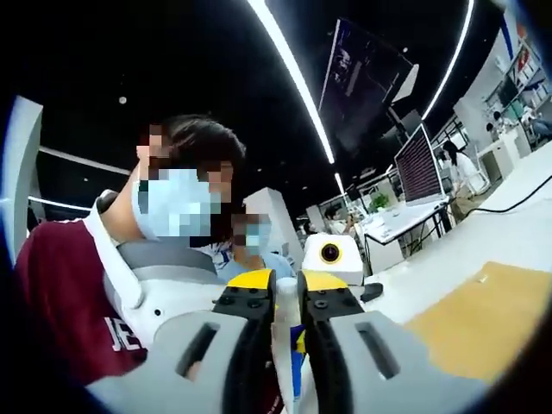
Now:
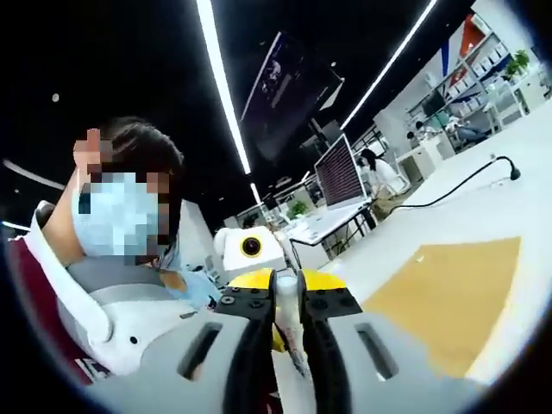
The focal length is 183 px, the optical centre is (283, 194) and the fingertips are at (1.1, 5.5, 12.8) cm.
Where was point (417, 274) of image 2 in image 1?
[478, 296]
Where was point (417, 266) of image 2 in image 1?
[479, 286]
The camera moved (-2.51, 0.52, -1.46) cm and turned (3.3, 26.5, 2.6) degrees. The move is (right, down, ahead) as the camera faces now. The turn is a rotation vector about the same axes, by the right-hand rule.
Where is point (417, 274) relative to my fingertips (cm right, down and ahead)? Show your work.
In image 1: (478, 296)
Lens distortion: too large to triangulate
Estimated depth ≈ 20.8 cm
Right of the camera ≈ 21.3 cm
Down from the camera ≈ 12.8 cm
From the fingertips = (right, down, depth) - fingertips = (21.3, 12.8, 20.8) - (1.1, 5.5, 12.8) = (20.2, 7.3, 8.0) cm
Would the fingertips close on that exact spot? no
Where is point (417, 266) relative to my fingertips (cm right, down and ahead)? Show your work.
In image 1: (479, 286)
Lens distortion: too large to triangulate
Estimated depth ≈ 22.8 cm
Right of the camera ≈ 22.8 cm
Down from the camera ≈ 12.2 cm
From the fingertips = (right, down, depth) - fingertips = (22.8, 12.2, 22.8) - (1.1, 5.5, 12.8) = (21.7, 6.7, 10.0) cm
Would the fingertips close on that exact spot? no
